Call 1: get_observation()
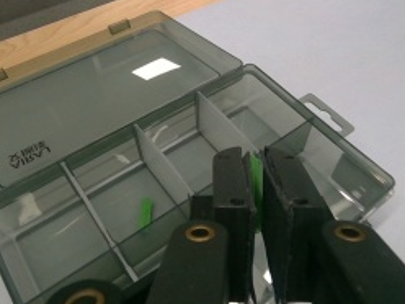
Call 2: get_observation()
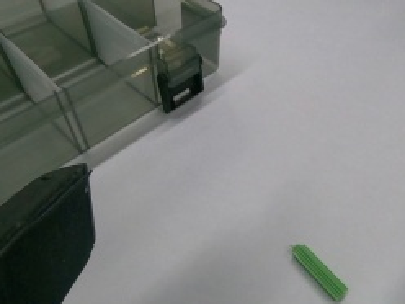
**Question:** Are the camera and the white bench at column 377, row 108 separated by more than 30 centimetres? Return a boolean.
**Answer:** false

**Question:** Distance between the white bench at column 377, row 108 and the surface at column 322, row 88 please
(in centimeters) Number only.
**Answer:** 3.4

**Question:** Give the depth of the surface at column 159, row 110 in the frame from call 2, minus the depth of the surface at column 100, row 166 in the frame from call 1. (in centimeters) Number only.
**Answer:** -3.5

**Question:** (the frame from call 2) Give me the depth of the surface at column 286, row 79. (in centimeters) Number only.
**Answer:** 21.9

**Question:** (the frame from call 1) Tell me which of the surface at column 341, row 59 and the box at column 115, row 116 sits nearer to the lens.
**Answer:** box at column 115, row 116

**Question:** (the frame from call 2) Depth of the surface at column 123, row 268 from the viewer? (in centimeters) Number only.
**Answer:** 14.3

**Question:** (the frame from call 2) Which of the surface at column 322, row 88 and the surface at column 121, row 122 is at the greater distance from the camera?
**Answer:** surface at column 322, row 88

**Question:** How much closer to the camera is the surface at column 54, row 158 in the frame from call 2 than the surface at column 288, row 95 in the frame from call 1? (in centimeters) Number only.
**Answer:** 7.1

